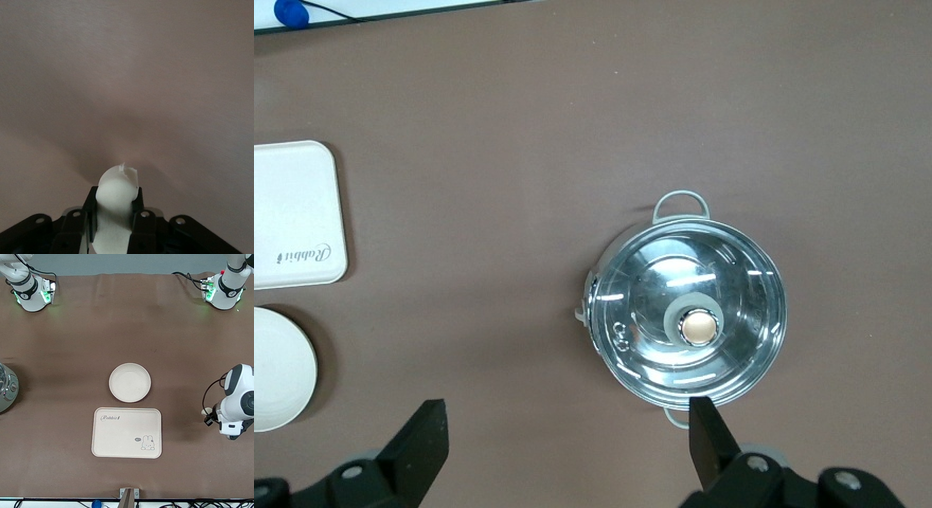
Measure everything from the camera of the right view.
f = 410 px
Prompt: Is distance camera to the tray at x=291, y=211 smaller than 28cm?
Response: No.

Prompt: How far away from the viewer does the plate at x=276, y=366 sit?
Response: 64.3cm.

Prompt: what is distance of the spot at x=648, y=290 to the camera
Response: 60.6cm.

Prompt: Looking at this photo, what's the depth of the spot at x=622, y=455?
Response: 65.7cm.

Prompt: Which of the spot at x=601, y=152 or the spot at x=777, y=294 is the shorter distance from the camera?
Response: The spot at x=777, y=294.

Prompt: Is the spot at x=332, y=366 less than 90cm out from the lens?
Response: Yes.

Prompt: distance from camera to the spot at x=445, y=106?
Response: 61.9cm.

